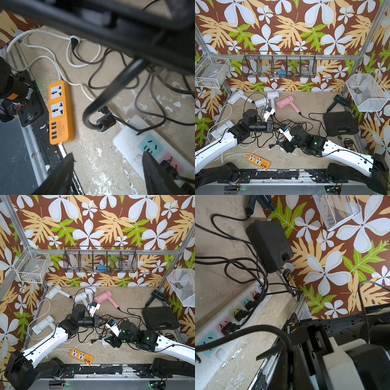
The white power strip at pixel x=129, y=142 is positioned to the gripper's right.
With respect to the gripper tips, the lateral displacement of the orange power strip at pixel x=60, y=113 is 12.2 cm to the left.
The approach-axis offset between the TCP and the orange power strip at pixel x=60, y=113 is 17.0 cm.
